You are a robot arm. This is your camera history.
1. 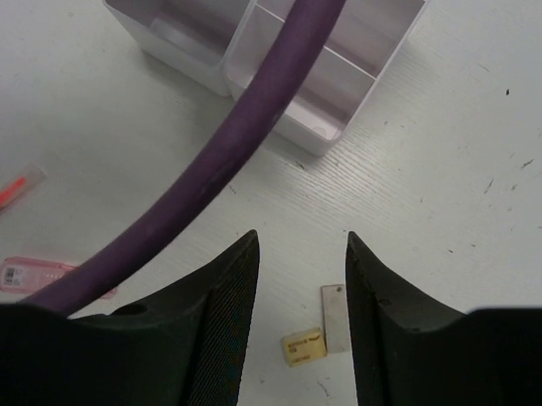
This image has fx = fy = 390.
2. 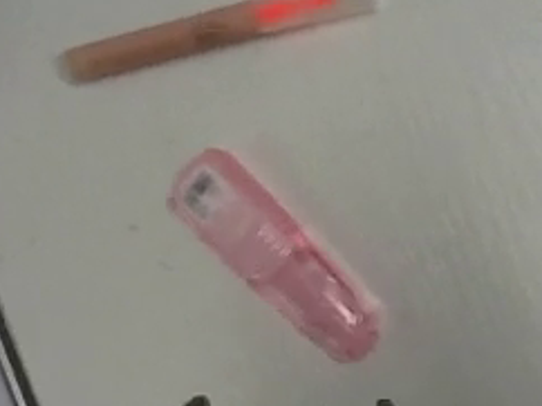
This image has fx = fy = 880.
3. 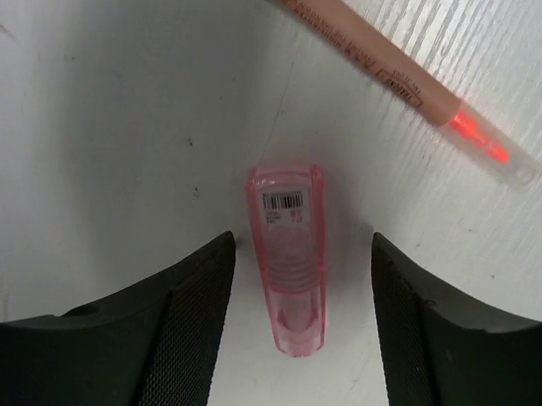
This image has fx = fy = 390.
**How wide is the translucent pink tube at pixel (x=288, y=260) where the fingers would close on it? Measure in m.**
0.025

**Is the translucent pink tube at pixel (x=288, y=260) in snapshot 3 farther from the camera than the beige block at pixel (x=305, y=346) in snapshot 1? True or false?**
false

